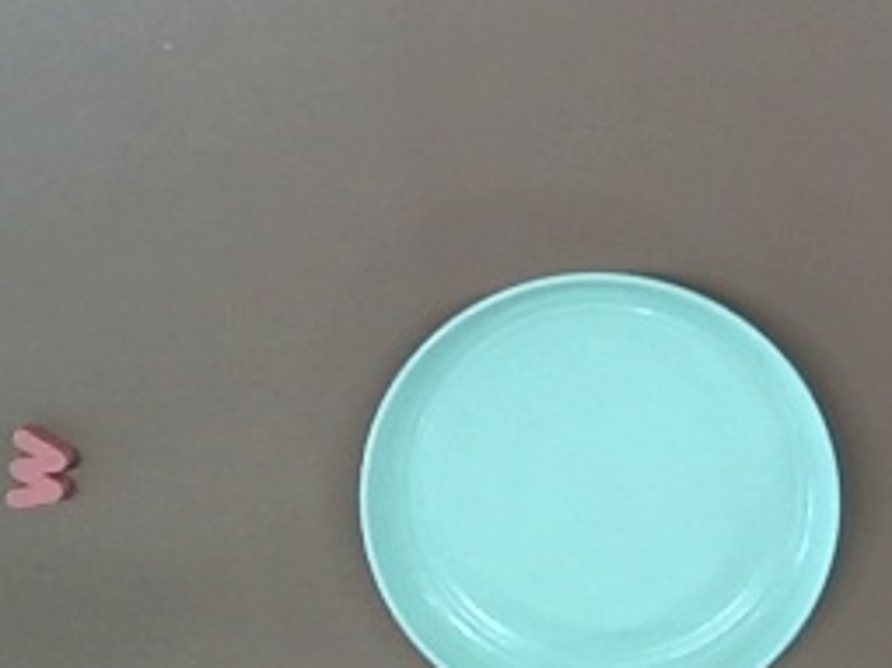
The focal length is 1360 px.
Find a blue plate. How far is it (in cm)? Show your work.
Position in the image: (599, 470)
Edge pixels: (362, 501), (837, 501)
Apparent span = 837 - 362 = 475 px
True span: about 19.7 cm
Depth = focal length * true span / apparent span = 1360 * 19.7 / 475 = 56.4 cm
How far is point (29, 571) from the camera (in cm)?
59.4
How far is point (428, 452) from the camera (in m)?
0.572
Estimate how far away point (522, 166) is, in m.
0.559
